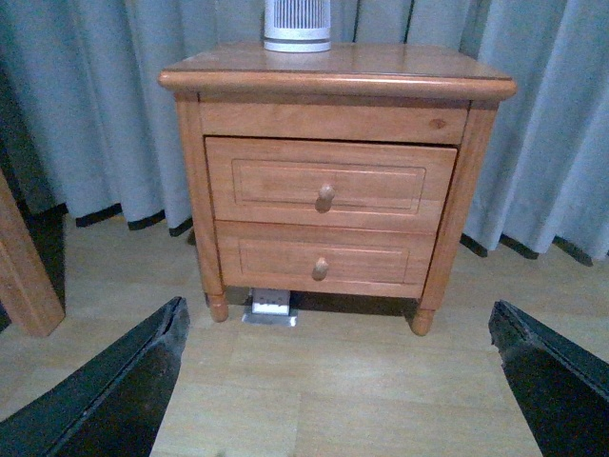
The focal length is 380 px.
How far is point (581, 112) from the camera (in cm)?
74.6
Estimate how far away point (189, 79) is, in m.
0.48
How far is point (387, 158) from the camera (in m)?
0.53
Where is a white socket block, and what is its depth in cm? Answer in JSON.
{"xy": [271, 304], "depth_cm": 78.9}
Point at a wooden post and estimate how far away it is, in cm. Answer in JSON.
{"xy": [25, 277], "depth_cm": 64.6}
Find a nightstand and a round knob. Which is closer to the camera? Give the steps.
Nightstand: pixel (337, 80), depth ≈ 46.2 cm
Round knob: pixel (325, 197), depth ≈ 56.4 cm
Compare the depths: 46.2 < 56.4
Closer: nightstand
